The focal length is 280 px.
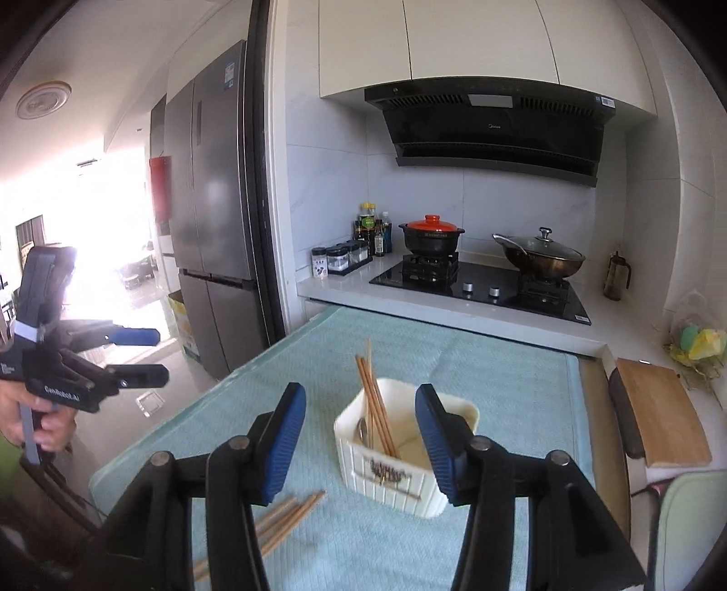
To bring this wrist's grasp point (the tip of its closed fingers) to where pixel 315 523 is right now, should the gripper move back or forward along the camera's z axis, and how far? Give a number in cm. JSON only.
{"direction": "forward", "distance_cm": 17.0}

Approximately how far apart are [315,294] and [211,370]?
3.889 feet

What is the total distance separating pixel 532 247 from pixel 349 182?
2.691ft

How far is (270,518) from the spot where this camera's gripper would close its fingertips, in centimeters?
32.8

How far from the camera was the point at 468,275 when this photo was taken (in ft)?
3.282

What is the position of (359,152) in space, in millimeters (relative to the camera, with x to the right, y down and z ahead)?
(3, -771, 1173)

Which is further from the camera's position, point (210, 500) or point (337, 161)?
point (337, 161)

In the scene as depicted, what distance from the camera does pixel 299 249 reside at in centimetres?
97.9

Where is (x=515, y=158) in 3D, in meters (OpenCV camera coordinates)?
(0.616, -0.613, 0.845)

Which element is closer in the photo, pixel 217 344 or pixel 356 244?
pixel 356 244

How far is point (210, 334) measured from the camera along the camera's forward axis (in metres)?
1.464

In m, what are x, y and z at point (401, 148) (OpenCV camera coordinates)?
(0.186, -0.719, 1.050)

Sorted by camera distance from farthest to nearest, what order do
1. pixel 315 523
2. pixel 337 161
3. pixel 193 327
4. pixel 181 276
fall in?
pixel 193 327 → pixel 181 276 → pixel 337 161 → pixel 315 523

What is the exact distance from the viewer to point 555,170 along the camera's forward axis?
2.563 feet

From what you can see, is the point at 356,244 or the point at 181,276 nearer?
the point at 356,244

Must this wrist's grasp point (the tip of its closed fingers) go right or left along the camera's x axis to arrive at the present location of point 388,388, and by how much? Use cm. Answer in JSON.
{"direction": "right", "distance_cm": 4.1}

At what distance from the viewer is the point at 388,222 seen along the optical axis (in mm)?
1288

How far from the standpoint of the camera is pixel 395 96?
74.5 centimetres

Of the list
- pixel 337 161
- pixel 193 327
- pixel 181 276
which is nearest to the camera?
pixel 337 161

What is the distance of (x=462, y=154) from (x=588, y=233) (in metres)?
0.645

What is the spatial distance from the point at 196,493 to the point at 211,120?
51.40 inches

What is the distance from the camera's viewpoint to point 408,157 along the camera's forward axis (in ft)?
3.511

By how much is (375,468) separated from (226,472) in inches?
10.63

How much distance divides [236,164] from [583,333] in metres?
1.263

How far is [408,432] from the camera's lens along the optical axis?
0.374m

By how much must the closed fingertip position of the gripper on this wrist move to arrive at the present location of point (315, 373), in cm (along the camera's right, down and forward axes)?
(-9.9, 9.5, 48.7)

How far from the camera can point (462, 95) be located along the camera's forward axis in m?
0.670
